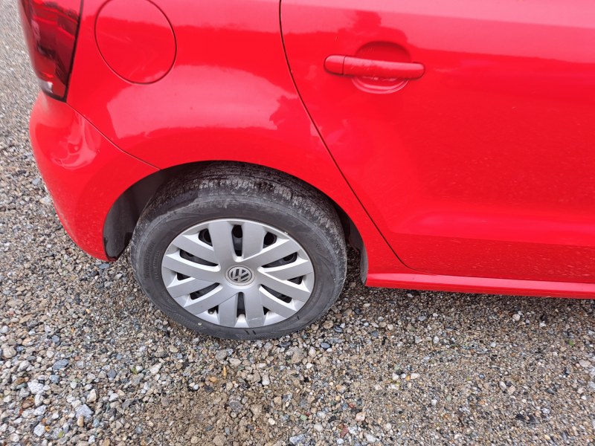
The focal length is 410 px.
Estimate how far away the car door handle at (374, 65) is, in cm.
74.4
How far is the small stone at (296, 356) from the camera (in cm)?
124.6
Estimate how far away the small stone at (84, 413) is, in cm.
106.7
